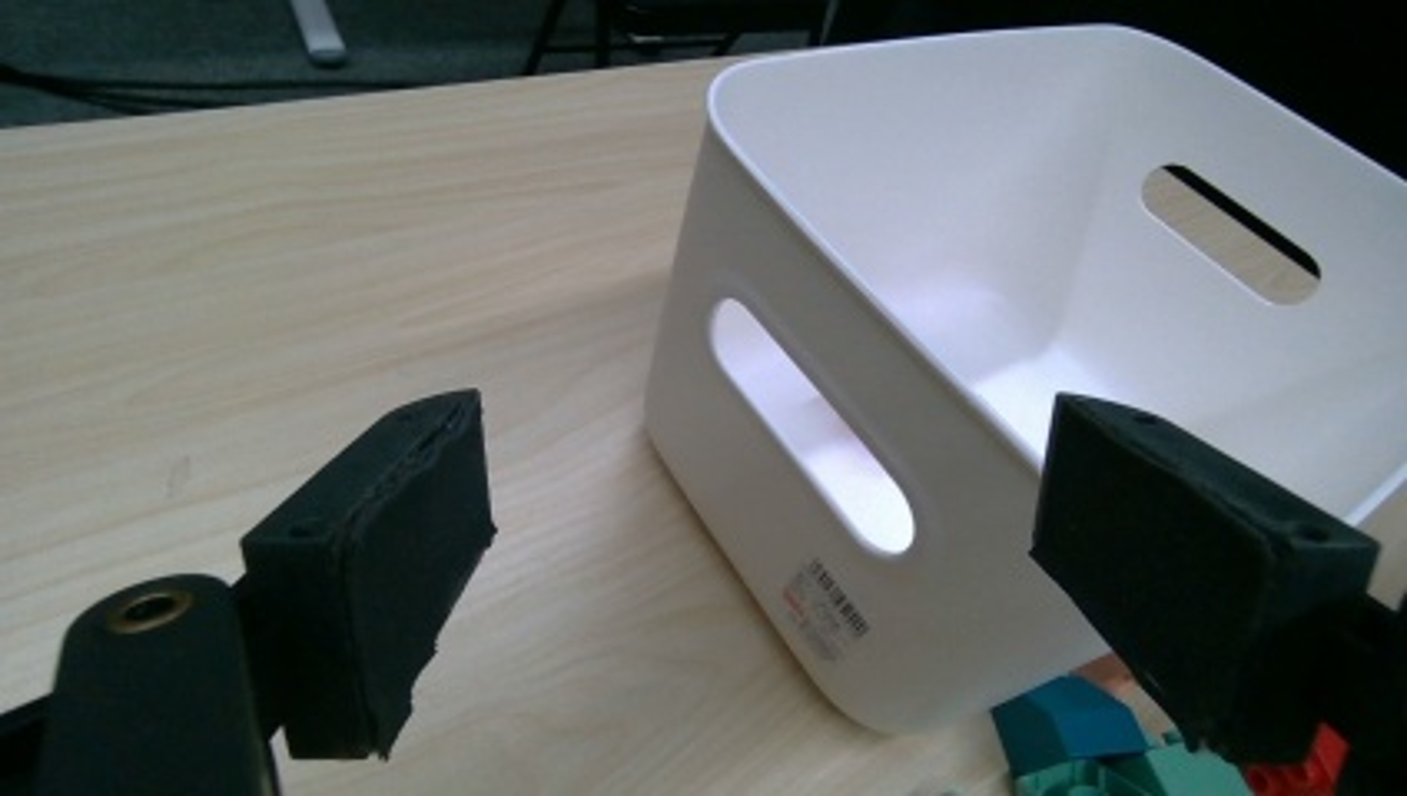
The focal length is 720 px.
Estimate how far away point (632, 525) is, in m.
0.273
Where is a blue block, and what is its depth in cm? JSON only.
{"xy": [1063, 721], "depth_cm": 23.1}
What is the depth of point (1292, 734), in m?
0.064
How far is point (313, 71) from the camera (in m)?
1.469
